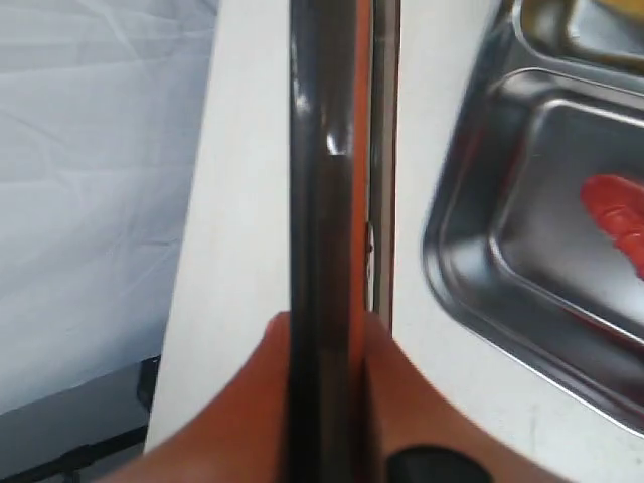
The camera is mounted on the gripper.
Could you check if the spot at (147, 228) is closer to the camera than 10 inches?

Nope.

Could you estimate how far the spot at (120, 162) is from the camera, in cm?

50.7 centimeters.

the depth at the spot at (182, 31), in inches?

19.3 inches.

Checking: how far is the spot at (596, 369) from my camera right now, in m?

0.233 meters.

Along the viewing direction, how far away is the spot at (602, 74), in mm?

213 millimeters.

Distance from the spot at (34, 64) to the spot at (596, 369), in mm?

449 millimeters.

